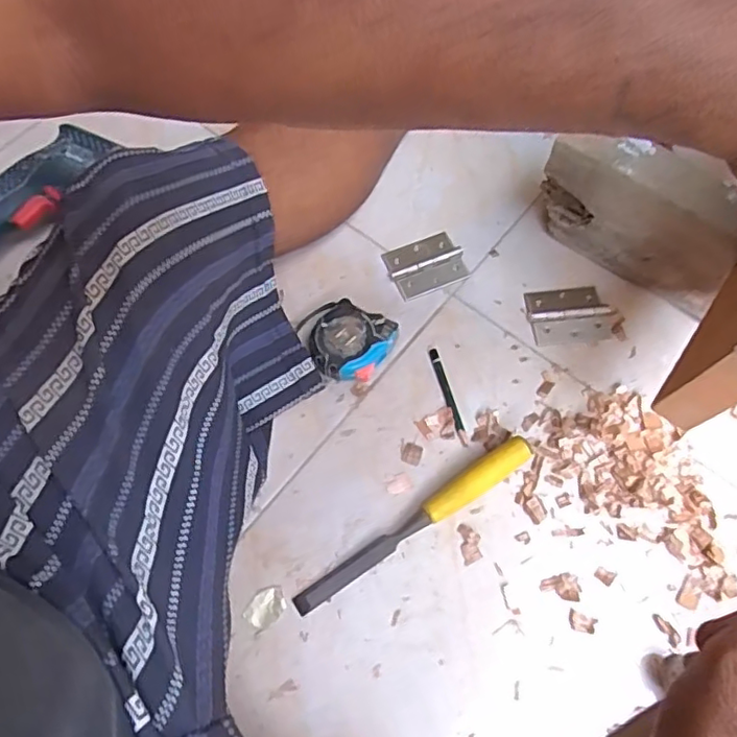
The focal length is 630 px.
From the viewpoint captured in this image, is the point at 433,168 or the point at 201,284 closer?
the point at 201,284

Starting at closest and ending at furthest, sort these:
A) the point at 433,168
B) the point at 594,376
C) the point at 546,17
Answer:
the point at 546,17 < the point at 594,376 < the point at 433,168

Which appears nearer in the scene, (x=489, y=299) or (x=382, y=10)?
(x=382, y=10)

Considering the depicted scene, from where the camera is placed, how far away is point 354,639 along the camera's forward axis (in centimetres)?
50.1

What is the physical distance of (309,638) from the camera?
0.501m

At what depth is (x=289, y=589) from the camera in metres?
0.515

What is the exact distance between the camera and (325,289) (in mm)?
628

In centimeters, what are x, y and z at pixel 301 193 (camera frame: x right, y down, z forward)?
(-6.0, -15.6, 55.8)

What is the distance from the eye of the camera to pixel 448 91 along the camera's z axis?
0.637 feet

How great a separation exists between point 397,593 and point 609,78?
16.91 inches

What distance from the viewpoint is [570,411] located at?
1.915 feet

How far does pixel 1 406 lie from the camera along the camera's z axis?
0.405 metres

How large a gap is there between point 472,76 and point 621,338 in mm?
481

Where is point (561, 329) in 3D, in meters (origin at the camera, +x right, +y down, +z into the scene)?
(0.190, -0.039, 0.616)

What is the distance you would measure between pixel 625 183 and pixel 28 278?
50.2cm

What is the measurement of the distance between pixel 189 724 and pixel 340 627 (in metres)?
0.174

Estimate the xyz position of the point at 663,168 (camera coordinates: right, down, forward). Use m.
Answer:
(0.266, -0.180, 0.564)

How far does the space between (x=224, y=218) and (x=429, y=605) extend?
0.355m

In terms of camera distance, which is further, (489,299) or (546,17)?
(489,299)

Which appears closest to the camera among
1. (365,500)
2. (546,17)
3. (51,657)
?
(546,17)

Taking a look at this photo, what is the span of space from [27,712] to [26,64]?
23.7 cm

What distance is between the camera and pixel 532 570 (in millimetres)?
525

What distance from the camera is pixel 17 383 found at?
41.1cm
